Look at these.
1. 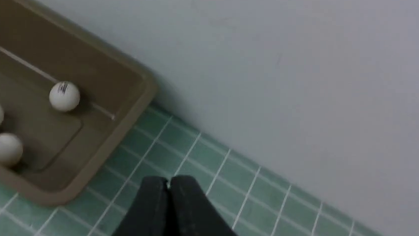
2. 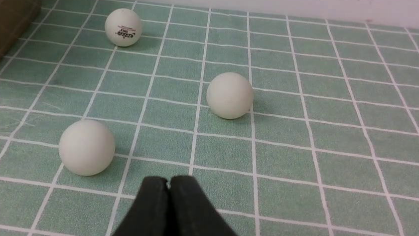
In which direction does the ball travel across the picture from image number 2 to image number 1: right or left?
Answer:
left
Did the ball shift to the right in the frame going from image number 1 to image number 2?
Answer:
yes
